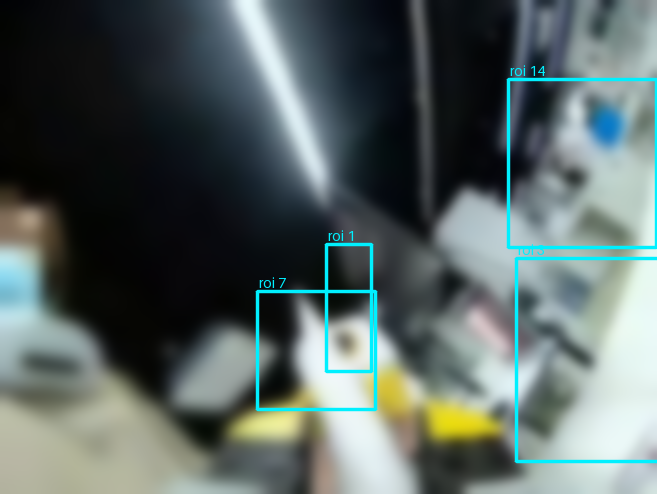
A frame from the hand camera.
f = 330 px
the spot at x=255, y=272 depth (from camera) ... 2.98 metres
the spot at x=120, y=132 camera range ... 1.60 metres
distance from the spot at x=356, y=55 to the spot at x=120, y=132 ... 1.86 metres
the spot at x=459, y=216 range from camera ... 4.84 metres
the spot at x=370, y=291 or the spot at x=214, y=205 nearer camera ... the spot at x=370, y=291
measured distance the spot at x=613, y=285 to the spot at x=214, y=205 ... 3.75 metres
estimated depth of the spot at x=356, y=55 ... 2.37 metres
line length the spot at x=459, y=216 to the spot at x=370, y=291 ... 4.22 metres
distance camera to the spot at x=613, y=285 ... 2.39 metres
